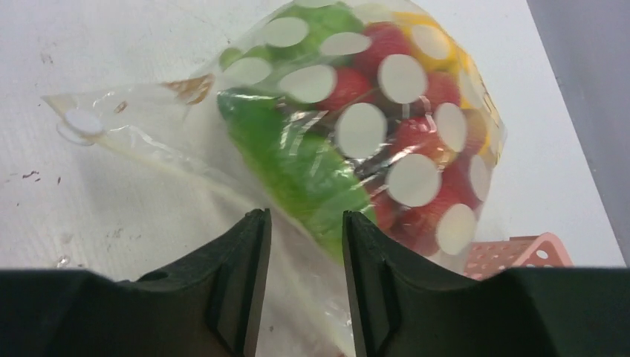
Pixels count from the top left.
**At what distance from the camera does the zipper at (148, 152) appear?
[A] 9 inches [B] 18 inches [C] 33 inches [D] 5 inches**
A

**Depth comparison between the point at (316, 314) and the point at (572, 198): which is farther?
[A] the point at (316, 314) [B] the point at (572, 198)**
B

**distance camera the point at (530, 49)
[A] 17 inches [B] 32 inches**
A

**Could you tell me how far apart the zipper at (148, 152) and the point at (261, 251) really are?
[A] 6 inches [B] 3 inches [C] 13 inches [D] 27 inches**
A

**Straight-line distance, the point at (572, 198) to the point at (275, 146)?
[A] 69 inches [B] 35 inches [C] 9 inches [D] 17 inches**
D

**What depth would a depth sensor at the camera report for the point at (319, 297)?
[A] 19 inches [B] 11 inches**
B

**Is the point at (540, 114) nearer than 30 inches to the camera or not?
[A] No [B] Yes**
B

